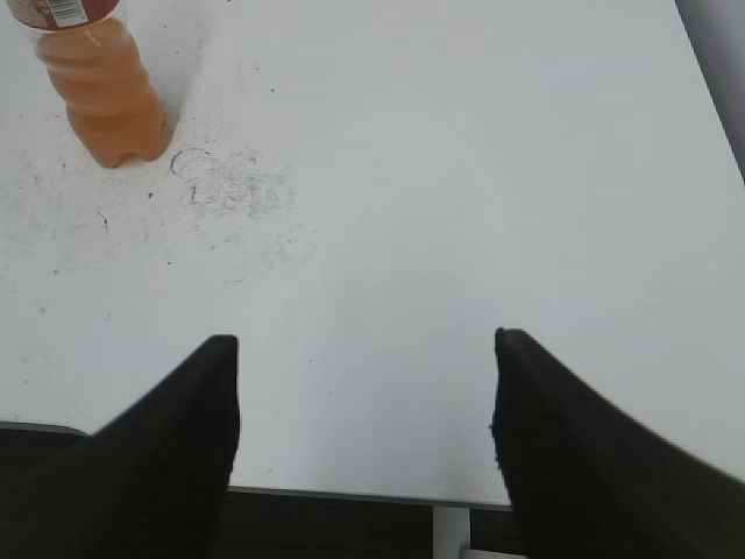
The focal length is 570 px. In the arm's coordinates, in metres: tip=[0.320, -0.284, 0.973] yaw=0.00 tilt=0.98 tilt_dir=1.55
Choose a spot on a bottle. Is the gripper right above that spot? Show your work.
Bottle: at (86, 47)
Spot straight below the gripper: (353, 518)
Offset right in the picture ~ -0.146 m
Offset up in the picture ~ 0.224 m
Picture right, in the arm's axes = (cos(yaw), sin(yaw)) = (cos(0.00), sin(0.00)) = (1.000, 0.000)
Picture up, in the arm's axes = (-sin(yaw), cos(yaw)) = (0.000, 1.000)
Move = offset right * picture right + offset up * picture up = -0.146 * (1.000, 0.000) + 0.224 * (0.000, 1.000) = (-0.146, 0.224) m
New position = tip + move = (0.320, -0.284) + (-0.146, 0.224) = (0.174, -0.060) m
Length of the move = sqrt((-0.146)**2 + 0.224**2) = 0.267 m
Lined up (within 0.02 m)? 0.267 >= 0.02, so no
